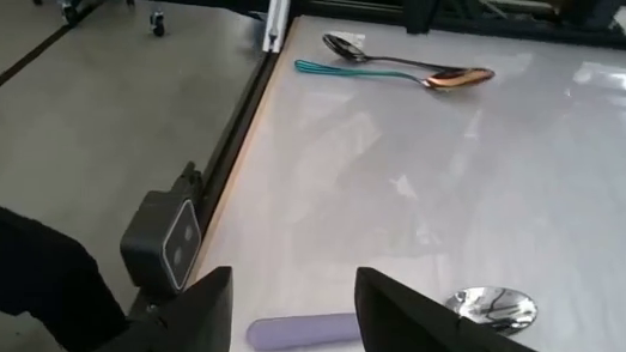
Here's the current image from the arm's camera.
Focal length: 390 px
How far am I from the dark black spoon located at (347, 52), measured at the fingertips? I need it in millimeters. No need to be exact. Reply in plain English.
Answer: Around 392 mm, I'd say.
For the gripper to line up with the lilac handle located at (281, 333), what vertical move in the gripper's own frame is needed? I need it in millimeters. No need to be exact. Reply in plain English.
Answer: Offset is 82 mm down.
Would the gripper still be short of the lilac handle located at (281, 333) after advancing 100 mm in the direction it points? Reply YES or NO.
Answer: NO.
